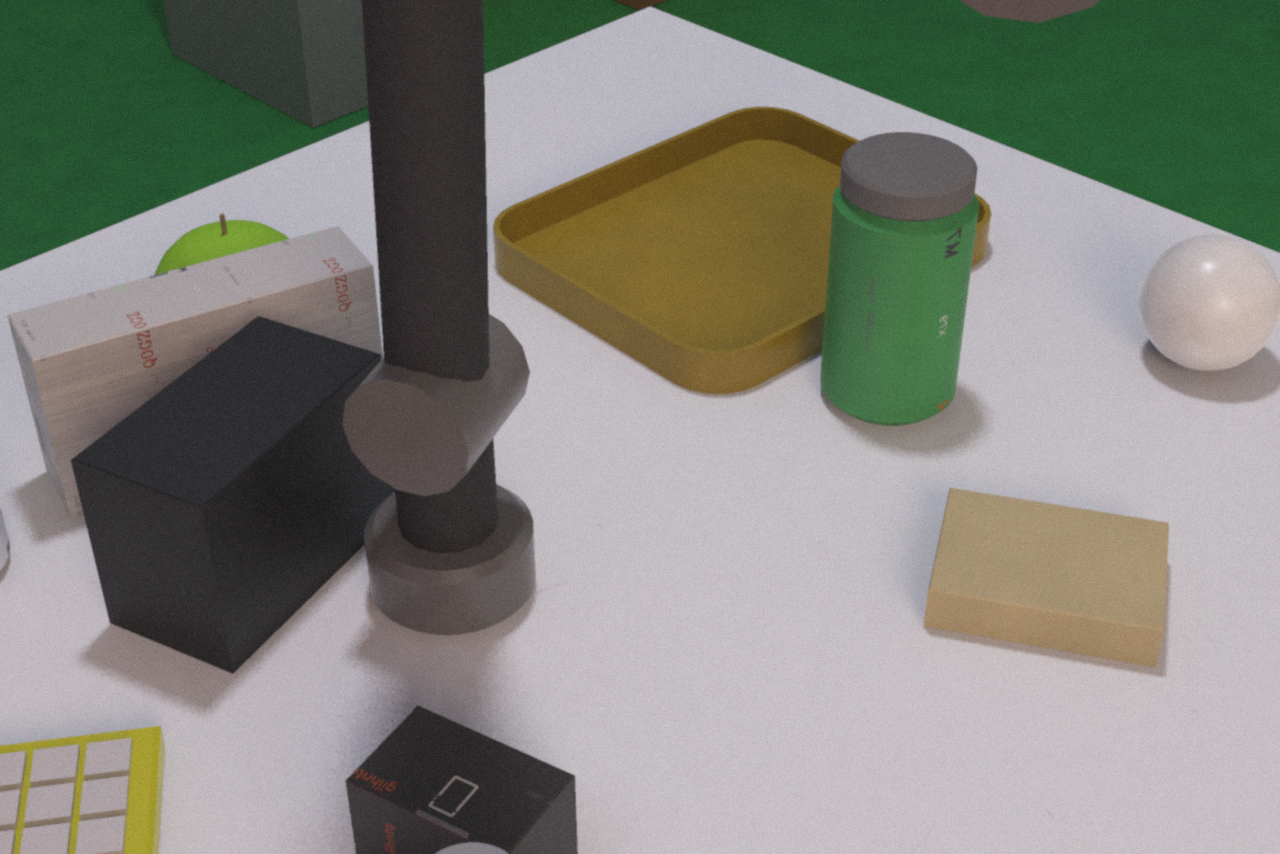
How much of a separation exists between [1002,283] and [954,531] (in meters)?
0.242

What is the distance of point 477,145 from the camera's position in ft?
2.026

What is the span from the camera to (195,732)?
0.683m

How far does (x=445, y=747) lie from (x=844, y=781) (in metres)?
0.154

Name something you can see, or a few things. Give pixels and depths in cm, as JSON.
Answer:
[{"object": "box", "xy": [230, 493], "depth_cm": 67.1}, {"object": "ball", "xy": [1210, 302], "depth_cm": 83.8}]

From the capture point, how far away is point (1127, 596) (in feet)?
2.343

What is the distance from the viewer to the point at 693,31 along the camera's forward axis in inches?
47.78

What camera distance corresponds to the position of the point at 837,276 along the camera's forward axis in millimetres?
811

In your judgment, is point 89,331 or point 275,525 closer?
point 275,525

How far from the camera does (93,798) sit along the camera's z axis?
0.634m

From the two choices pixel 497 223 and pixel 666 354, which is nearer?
pixel 666 354

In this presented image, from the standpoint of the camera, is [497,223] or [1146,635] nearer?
[1146,635]

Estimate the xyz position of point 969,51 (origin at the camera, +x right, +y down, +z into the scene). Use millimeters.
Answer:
(514, -585, 2761)

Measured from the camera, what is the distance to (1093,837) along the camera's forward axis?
64.0 centimetres

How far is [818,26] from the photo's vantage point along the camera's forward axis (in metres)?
2.839

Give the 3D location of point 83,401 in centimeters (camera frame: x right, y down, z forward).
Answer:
(-23.9, -1.1, 76.0)

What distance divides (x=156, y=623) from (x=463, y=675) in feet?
0.415

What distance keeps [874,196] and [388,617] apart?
10.89 inches
